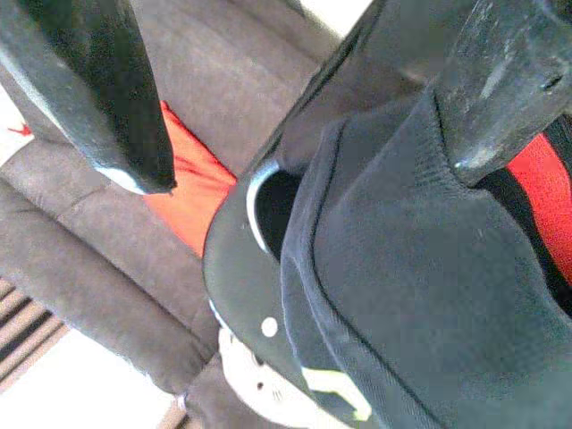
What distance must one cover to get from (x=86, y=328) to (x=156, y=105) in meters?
1.211

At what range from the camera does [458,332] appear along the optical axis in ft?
0.304

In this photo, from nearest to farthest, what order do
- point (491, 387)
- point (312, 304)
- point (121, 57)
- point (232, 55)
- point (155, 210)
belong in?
1. point (121, 57)
2. point (491, 387)
3. point (312, 304)
4. point (232, 55)
5. point (155, 210)

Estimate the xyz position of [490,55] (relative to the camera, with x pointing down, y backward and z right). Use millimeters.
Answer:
(-29, -63, 36)

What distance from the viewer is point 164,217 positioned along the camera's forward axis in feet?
3.372

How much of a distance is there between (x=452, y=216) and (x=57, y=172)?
1.244 m

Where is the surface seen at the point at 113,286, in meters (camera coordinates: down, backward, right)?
(0.202, -1.064, -0.514)

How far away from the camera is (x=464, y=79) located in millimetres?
70

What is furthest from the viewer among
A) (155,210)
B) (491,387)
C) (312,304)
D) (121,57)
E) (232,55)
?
(155,210)

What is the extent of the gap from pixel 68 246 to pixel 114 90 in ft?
3.907

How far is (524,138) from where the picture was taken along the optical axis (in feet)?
0.225

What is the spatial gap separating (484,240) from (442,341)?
2.9 cm

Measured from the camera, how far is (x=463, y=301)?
92 millimetres

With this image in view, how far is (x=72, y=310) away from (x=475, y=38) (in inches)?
49.28

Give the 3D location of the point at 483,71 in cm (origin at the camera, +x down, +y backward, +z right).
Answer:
(-2.7, -6.5, 3.6)

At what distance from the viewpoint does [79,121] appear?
6.7 cm

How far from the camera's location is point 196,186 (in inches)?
32.34

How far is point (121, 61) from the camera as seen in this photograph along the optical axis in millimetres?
68

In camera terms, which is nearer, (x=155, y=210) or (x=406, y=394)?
(x=406, y=394)

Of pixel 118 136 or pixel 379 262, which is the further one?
pixel 379 262

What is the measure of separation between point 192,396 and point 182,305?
28.3 cm

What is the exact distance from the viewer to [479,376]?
9.1 cm

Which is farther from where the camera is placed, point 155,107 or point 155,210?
point 155,210
